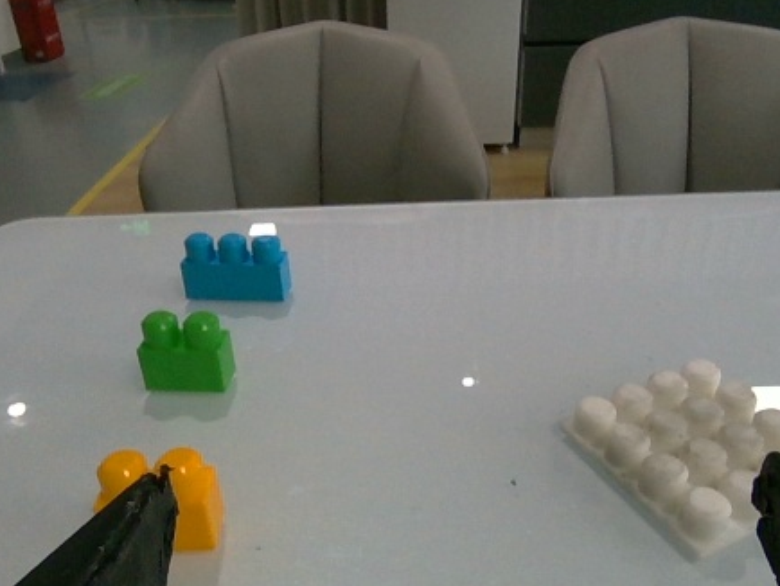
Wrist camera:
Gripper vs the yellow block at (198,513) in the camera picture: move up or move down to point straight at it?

down

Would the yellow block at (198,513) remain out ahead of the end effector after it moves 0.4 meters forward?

no

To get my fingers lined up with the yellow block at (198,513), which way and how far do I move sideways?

0.111 meters left

